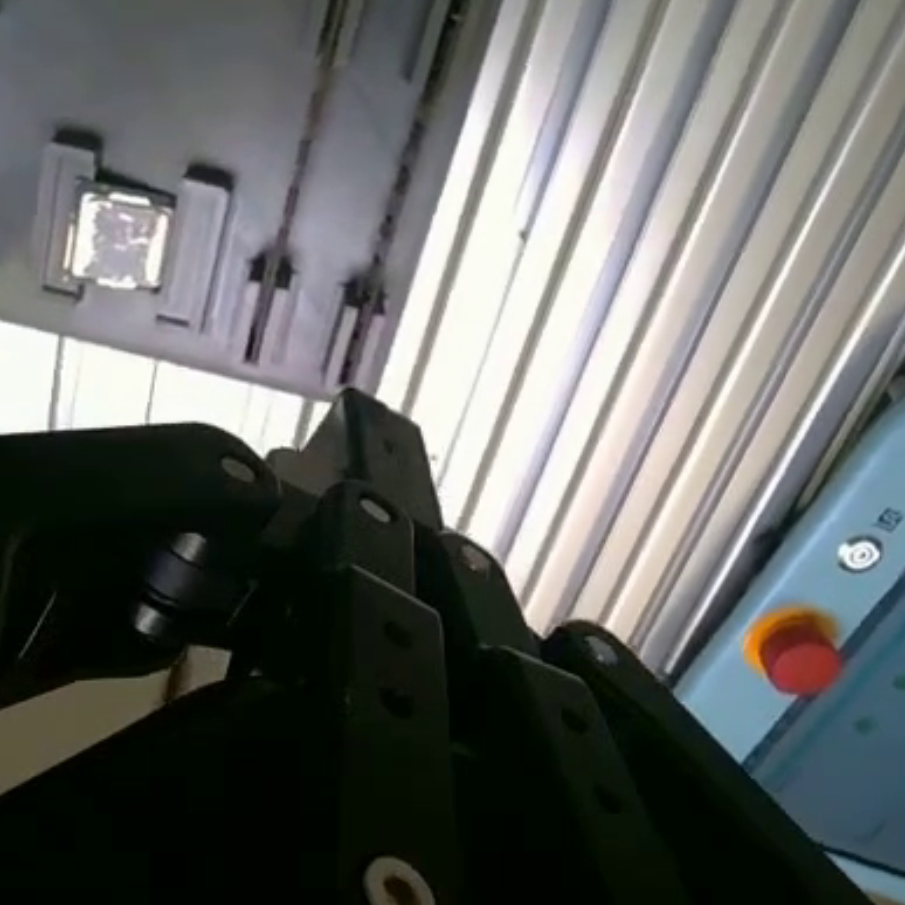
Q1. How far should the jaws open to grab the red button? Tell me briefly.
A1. Around 2.8 centimetres across.

